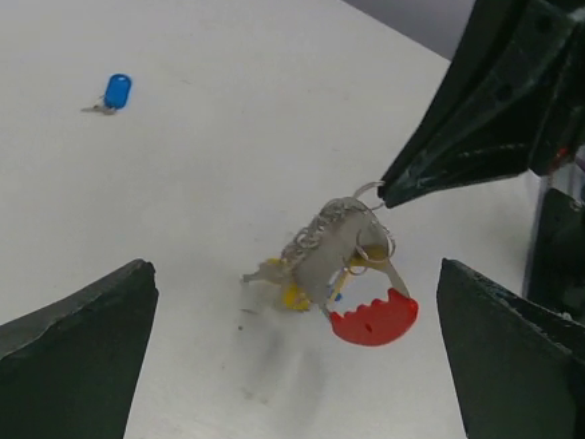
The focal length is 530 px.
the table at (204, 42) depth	60.3 centimeters
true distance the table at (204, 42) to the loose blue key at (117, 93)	13.9 centimeters
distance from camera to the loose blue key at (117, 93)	51.5 centimeters
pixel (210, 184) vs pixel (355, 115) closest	pixel (210, 184)
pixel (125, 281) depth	12.6 centimeters
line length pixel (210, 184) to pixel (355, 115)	20.8 centimeters
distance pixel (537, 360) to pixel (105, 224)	40.7 centimeters
